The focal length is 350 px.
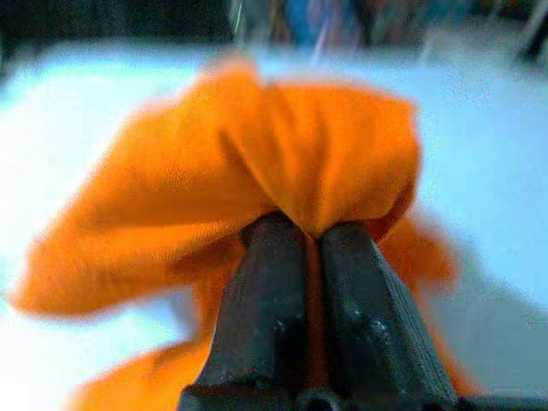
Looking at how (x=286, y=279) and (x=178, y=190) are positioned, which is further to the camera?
(x=178, y=190)

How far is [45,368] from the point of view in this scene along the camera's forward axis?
172 mm

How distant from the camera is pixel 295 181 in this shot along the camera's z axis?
0.08m

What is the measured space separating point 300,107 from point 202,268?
0.176 feet

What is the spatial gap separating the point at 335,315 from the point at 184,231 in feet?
0.15

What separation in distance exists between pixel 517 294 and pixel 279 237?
20.9cm

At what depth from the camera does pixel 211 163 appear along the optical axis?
80mm

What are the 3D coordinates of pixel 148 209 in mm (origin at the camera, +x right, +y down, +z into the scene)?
(-32, 2, 90)

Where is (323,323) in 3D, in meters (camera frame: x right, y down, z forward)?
(0.010, 0.023, 0.066)

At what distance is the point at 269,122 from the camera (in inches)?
3.14

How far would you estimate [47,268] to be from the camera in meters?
0.10

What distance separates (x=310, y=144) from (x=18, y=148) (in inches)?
14.68

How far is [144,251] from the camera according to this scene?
0.09 meters

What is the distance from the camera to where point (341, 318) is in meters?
0.06

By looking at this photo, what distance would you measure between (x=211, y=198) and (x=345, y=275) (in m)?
0.04

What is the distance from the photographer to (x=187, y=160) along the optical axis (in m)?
0.08

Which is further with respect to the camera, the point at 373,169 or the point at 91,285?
the point at 91,285

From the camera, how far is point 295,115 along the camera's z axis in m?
0.08

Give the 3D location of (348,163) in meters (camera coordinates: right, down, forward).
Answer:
(0.017, -0.009, 0.079)
